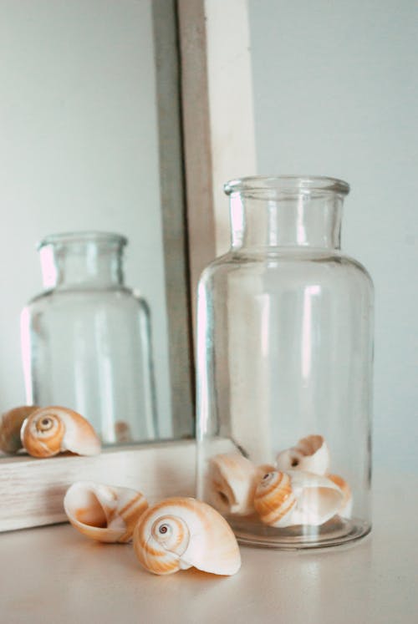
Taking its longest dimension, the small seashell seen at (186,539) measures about 3.9 centimeters.
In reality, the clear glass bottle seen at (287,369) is 7.3 centimeters wide.
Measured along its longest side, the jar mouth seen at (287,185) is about 5.3 centimeters.
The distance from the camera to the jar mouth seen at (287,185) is 50.2 centimeters.
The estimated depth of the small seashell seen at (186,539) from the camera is 43.7 centimeters.
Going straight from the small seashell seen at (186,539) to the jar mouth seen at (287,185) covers 15.8 centimeters.
